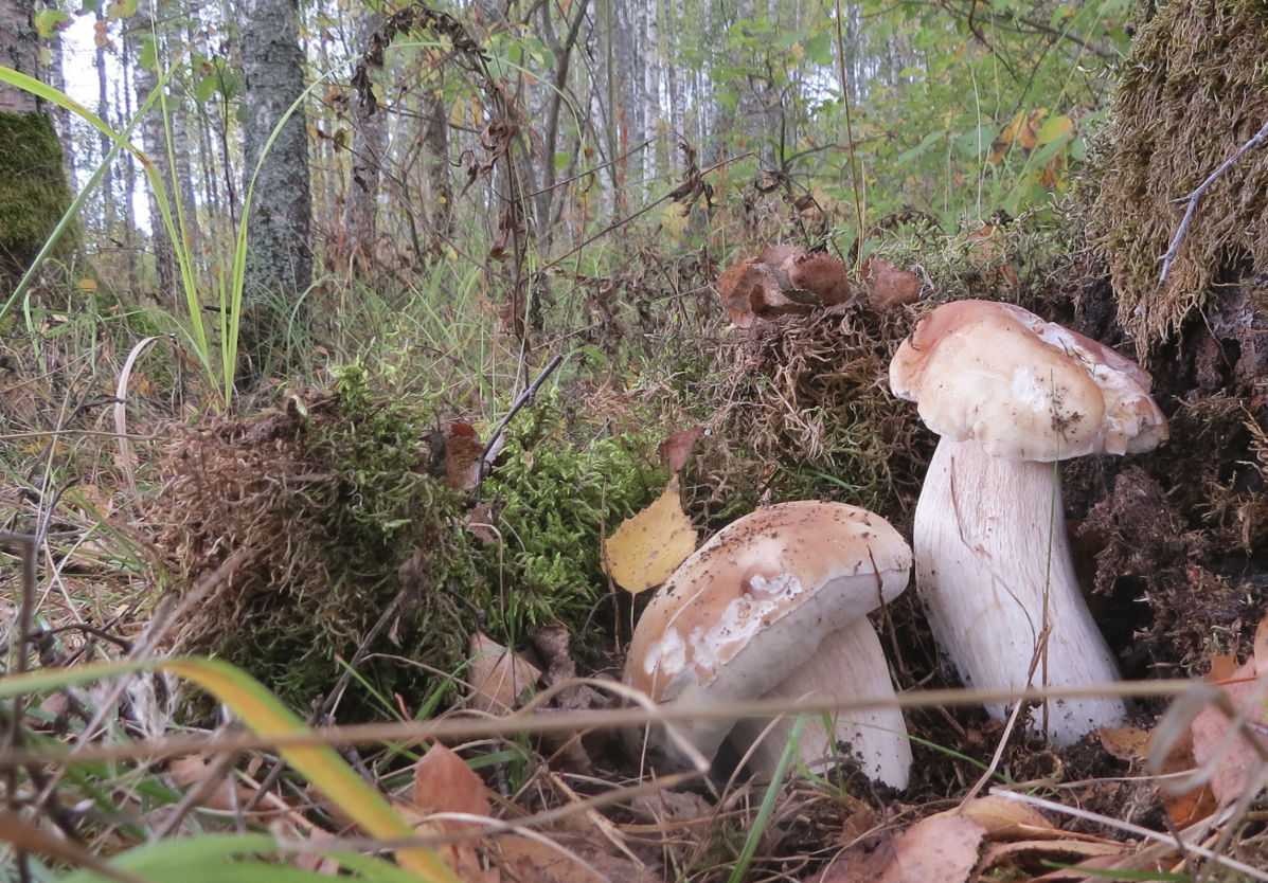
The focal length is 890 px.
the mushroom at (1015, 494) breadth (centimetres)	8
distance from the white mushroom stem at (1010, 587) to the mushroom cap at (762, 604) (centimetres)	11
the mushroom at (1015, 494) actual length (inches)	6
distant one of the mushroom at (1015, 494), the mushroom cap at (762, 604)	mushroom
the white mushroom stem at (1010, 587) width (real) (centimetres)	5
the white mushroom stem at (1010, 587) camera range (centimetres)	30
